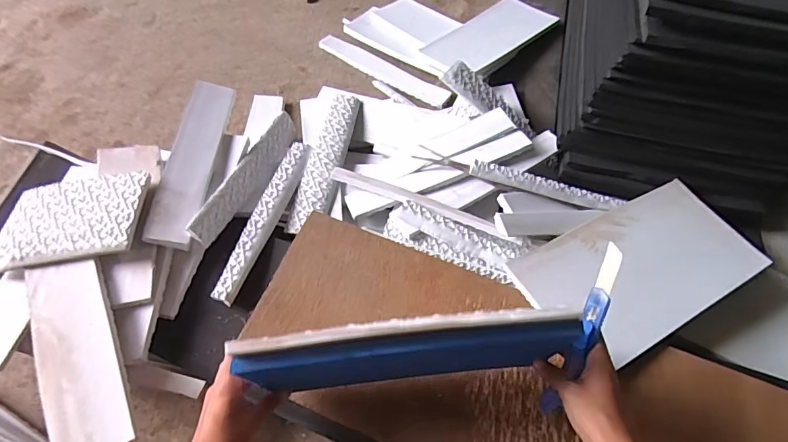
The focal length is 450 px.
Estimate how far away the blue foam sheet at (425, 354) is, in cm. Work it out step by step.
Edges: (230, 367), (582, 329)
Real span parallel to the image plane ~ 32.3 cm
Span in the image = sqrt((582 - 230)**2 + (367 - 329)**2) = 354 px
Depth = focal length * real span / span in the image = 450 * 32.3 / 354 = 41.1 cm
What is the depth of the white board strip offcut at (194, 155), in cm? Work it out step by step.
Edges: (217, 84), (163, 245)
Real span parallel to the image plane ~ 23.4 cm
Span in the image = sqrt((217 - 163)**2 + (245 - 84)**2) = 170 px
Depth = focal length * real span / span in the image = 450 * 23.4 / 170 = 61.9 cm
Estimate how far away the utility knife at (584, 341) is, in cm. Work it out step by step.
Edges: (621, 251), (549, 412)
Real span parallel to the image plane ~ 16.8 cm
Span in the image = sqrt((621 - 549)**2 + (412 - 251)**2) = 176 px
Depth = focal length * real span / span in the image = 450 * 16.8 / 176 = 43.0 cm
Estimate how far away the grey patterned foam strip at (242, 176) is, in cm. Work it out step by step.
Edges: (293, 125), (196, 241)
Real span parallel to the image plane ~ 22.3 cm
Span in the image = sqrt((293 - 196)**2 + (241 - 125)**2) = 151 px
Depth = focal length * real span / span in the image = 450 * 22.3 / 151 = 66.5 cm
